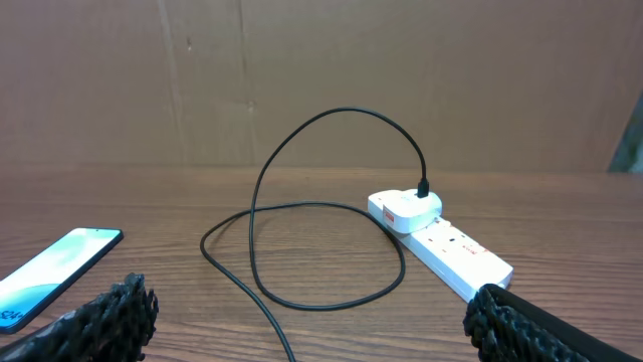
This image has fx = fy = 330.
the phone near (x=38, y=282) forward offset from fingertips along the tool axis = 0.200 m
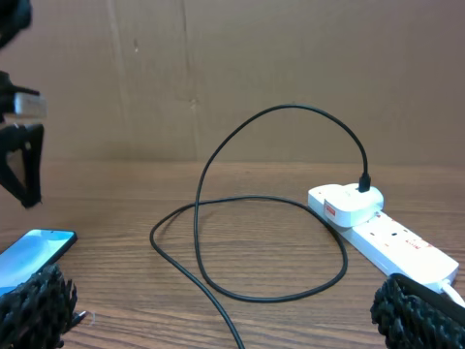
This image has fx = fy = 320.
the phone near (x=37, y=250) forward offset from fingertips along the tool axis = 0.246 m
